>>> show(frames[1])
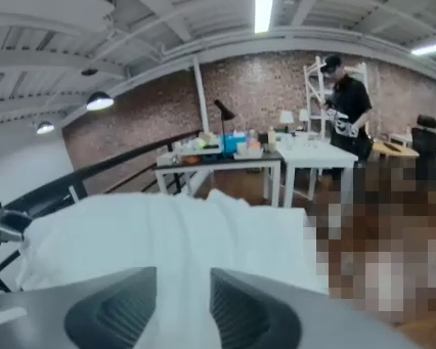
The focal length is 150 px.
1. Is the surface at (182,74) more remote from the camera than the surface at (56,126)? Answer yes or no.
no
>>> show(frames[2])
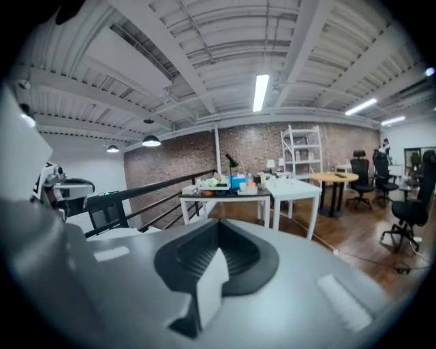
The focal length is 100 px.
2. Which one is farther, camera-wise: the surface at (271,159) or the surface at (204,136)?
the surface at (204,136)
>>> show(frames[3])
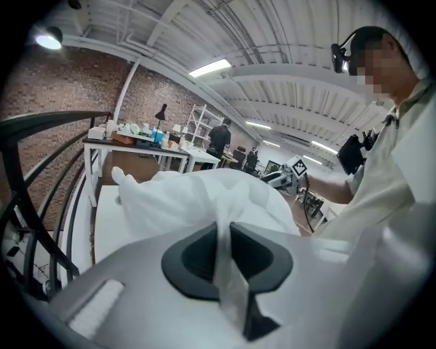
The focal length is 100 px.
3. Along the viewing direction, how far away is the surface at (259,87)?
2.3m
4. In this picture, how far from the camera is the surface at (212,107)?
3.7m
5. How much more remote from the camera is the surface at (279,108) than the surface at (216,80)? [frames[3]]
0.5m
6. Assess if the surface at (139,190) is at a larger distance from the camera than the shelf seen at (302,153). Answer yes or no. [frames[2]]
no
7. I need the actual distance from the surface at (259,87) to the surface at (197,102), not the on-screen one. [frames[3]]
2.1m
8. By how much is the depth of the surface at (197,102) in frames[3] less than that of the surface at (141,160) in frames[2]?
1.1m
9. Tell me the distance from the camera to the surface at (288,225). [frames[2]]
1.4m
